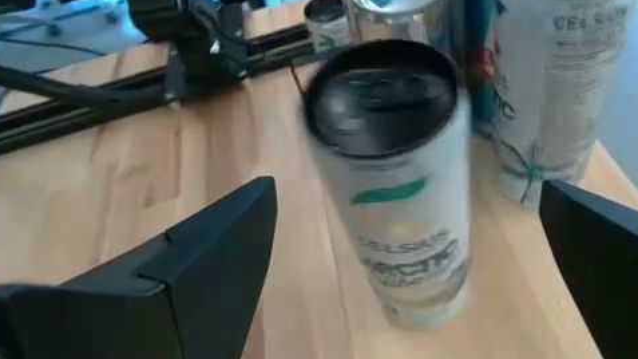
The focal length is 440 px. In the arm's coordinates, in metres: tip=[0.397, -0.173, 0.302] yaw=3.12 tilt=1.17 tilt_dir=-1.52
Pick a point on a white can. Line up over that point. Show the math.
White can: at (391, 197)
Spot straight below the gripper: below the image
Error right in the image ≈ -0.010 m
Error up in the image ≈ 0.020 m
Image right, in the arm's axes = (cos(yaw), sin(yaw)) = (cos(3.12), sin(3.12)) = (-1.000, 0.022)
Image up, in the arm's axes = (-sin(yaw), cos(yaw)) = (-0.022, -1.000)
Move = error right · image right + error up · image up = -0.010 · (-1.000, 0.022) + 0.020 · (-0.022, -1.000) = (0.010, -0.020) m
New position = tip + move = (0.397, -0.173) + (0.010, -0.020) = (0.407, -0.193) m
Length of the move = √(0.010² + (-0.020)²) = 0.022 m
Already lined up (within 0.02 m)? 0.022 ≥ 0.02, so no
